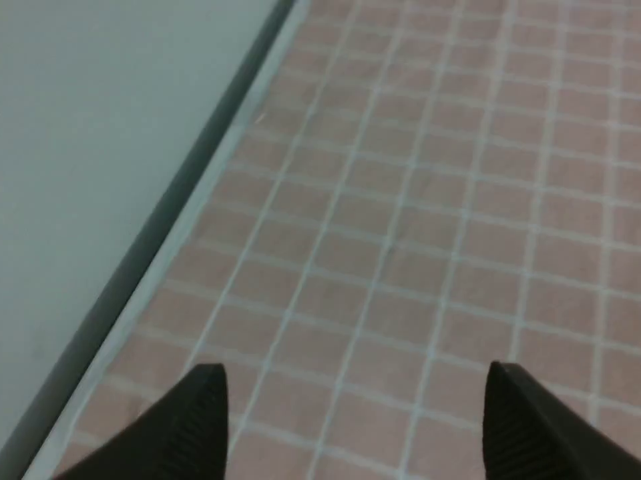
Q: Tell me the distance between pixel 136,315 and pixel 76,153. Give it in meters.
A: 0.115
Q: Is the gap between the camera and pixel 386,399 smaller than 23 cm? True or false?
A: false
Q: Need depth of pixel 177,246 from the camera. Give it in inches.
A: 17.6
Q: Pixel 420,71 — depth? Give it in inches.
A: 21.2
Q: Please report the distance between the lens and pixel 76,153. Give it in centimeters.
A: 37.1
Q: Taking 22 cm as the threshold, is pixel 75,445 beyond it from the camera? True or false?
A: true
